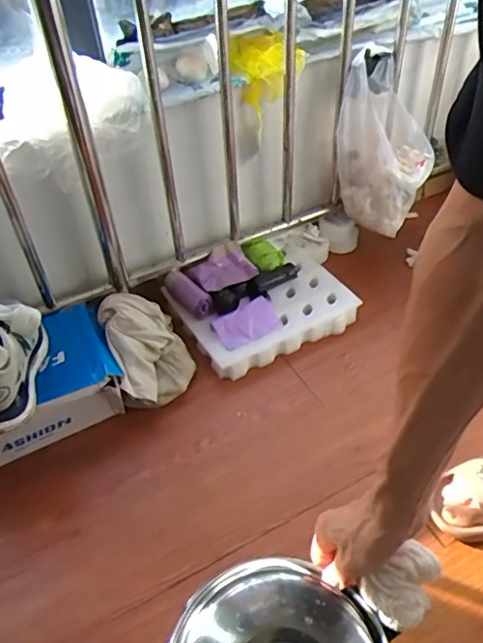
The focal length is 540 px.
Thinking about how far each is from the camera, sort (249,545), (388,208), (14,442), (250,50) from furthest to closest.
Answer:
(388,208) > (250,50) > (14,442) > (249,545)

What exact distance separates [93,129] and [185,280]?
33.2cm

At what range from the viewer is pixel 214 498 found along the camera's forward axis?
0.857m

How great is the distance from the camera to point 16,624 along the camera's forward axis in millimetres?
728

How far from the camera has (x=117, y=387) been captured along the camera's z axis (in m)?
0.911

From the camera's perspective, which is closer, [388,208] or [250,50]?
[250,50]

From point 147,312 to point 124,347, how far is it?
0.340 feet

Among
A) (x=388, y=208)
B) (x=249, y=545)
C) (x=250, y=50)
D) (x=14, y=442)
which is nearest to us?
(x=249, y=545)

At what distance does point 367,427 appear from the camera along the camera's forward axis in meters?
0.942

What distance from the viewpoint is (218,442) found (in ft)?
3.058

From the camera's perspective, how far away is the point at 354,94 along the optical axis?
3.476ft

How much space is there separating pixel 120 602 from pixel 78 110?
724mm

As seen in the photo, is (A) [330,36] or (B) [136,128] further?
(A) [330,36]

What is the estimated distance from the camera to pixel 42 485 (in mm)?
875

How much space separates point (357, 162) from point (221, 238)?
0.329 meters

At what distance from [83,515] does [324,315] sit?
57.7 centimetres

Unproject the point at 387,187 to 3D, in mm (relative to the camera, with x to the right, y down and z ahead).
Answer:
(312, -285, 1154)

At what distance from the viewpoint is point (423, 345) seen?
39.0 centimetres

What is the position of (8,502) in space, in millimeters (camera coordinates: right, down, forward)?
(-365, 284, 852)

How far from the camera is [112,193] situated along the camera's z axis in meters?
0.968

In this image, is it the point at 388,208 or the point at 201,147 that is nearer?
the point at 201,147

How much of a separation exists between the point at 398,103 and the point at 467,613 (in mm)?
982

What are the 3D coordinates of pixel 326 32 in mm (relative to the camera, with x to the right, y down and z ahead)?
(167, -564, 1059)
